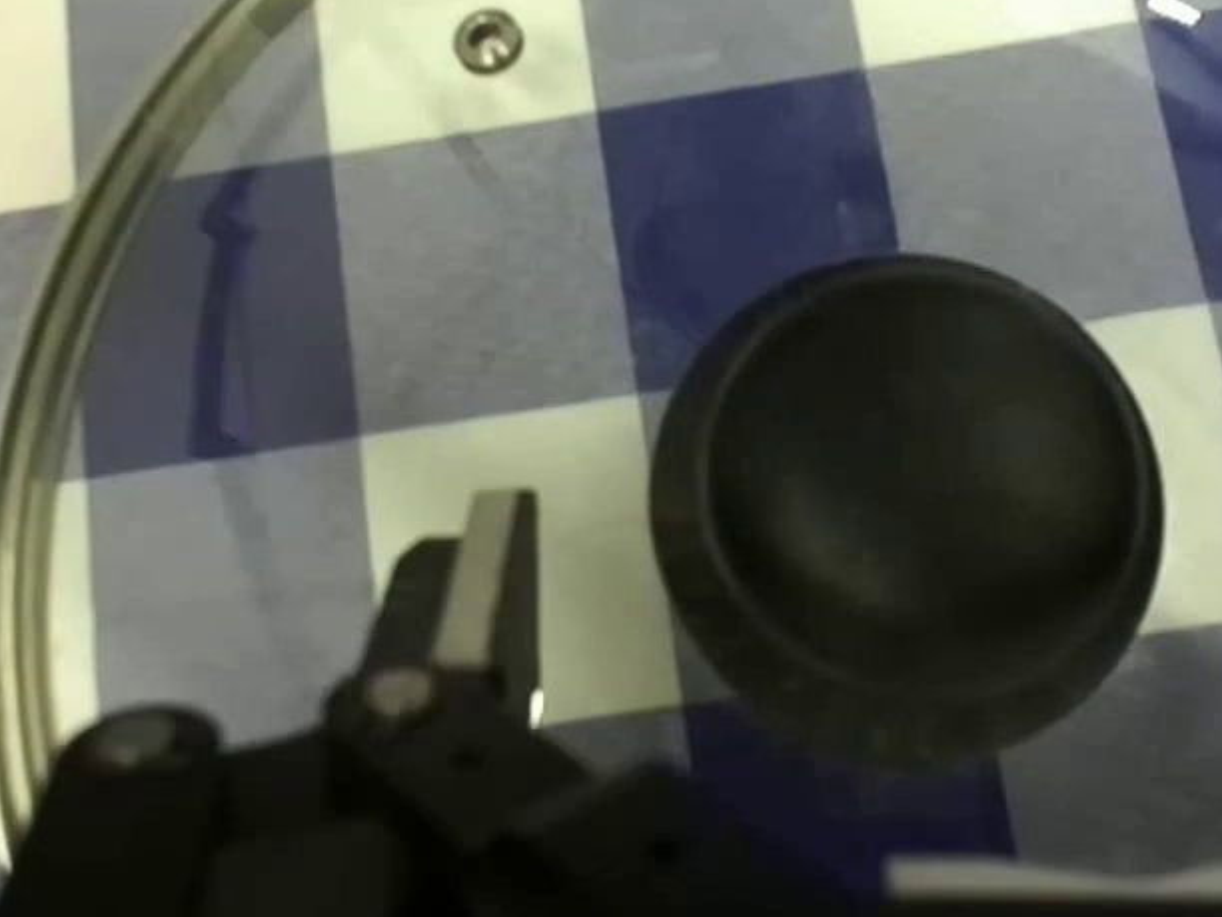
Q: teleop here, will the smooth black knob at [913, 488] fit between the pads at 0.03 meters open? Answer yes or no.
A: no
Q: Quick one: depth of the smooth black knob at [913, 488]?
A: About 151 millimeters.
